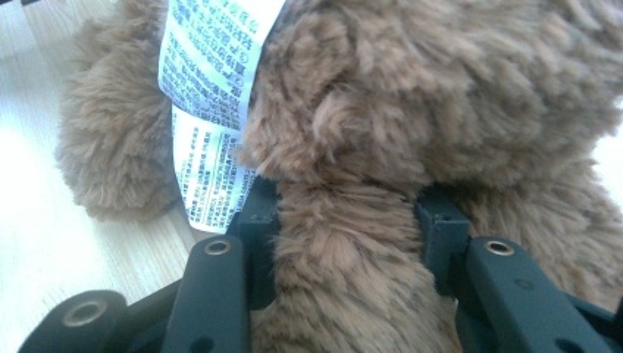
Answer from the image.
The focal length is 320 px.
the surface at x=44, y=222 depth from viewpoint ... 0.161 m
white printed label pixel ... x=213, y=96
the surface at x=124, y=178 camera range ... 0.123 m
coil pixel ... can't see any coil
